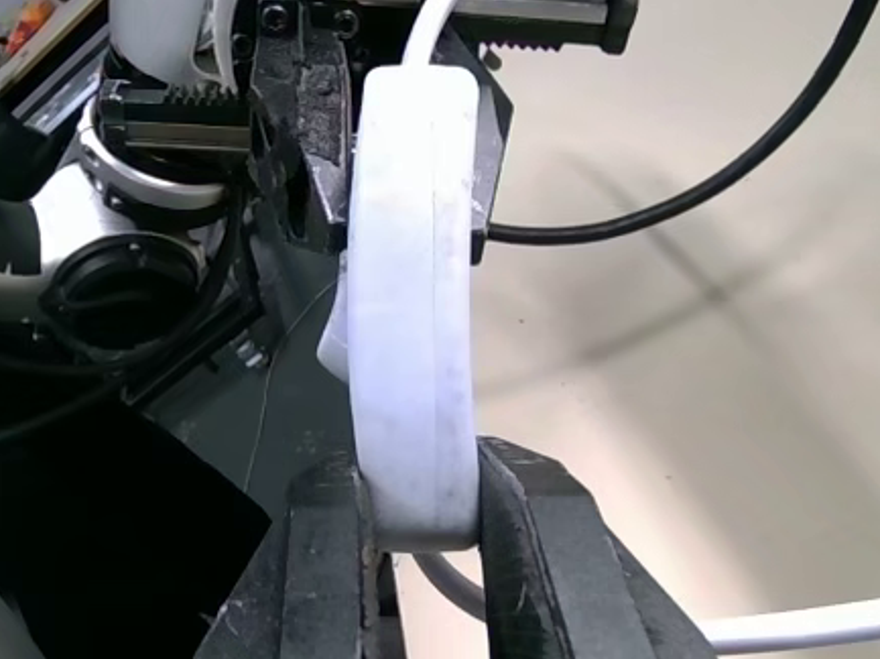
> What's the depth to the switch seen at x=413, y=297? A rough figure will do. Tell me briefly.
The distance between the lens and the switch seen at x=413, y=297 is 9cm.
